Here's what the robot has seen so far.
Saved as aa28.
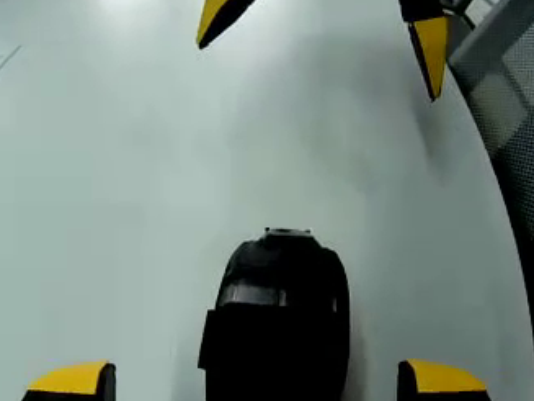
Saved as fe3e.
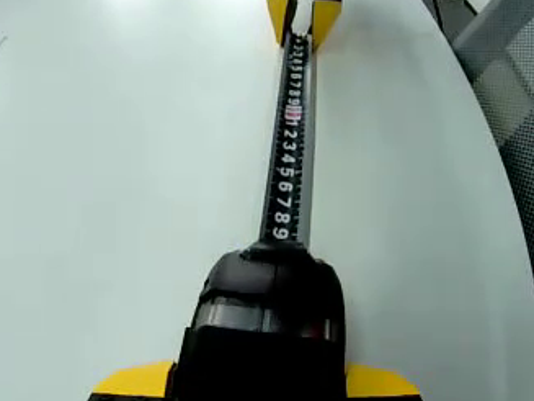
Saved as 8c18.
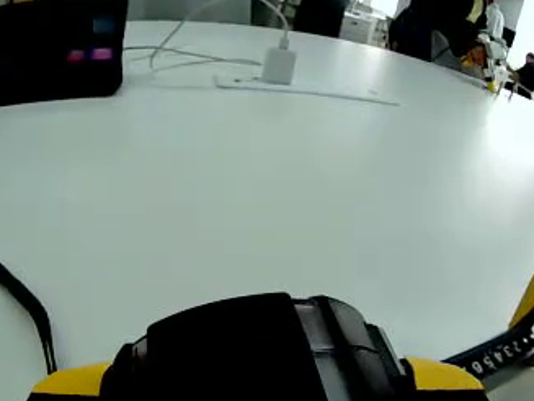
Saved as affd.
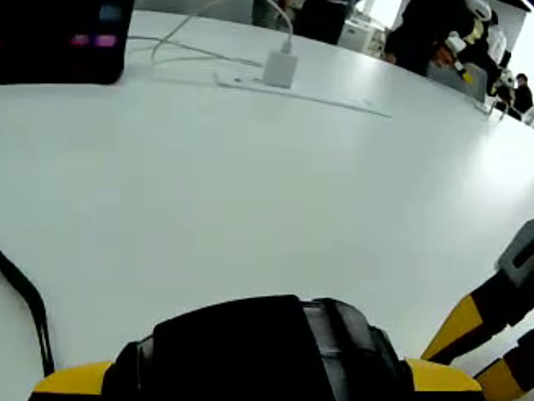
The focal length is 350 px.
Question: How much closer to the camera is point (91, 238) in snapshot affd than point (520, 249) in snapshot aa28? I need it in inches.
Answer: 1.9

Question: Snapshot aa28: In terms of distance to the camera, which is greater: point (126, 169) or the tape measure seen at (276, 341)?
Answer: point (126, 169)

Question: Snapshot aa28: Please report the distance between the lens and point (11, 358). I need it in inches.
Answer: 6.1

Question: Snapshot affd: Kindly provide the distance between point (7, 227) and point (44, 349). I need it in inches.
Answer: 3.6

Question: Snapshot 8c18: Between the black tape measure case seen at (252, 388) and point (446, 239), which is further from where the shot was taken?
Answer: point (446, 239)

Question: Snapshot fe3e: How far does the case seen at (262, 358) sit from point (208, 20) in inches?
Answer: 13.4

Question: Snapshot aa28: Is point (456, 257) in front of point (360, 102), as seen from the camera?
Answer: Yes

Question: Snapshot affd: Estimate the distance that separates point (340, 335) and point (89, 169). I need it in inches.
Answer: 8.8

